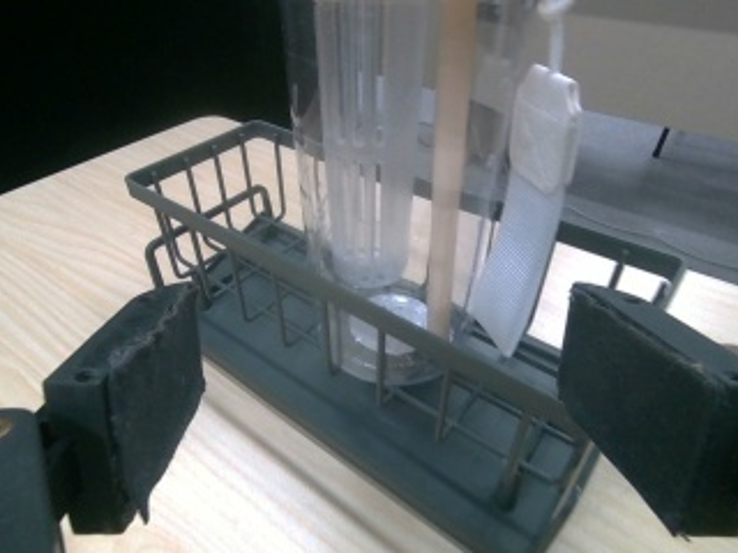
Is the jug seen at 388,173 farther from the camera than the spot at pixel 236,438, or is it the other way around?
I'd go with the spot at pixel 236,438.
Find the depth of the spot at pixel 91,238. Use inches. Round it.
15 inches, roughly.
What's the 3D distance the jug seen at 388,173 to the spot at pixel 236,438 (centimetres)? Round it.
It comes to 16 centimetres.
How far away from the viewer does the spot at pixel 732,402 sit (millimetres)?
Maybe 65 millimetres.
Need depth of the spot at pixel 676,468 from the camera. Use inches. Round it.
Maybe 3 inches.
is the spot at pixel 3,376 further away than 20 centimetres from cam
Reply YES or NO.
YES.
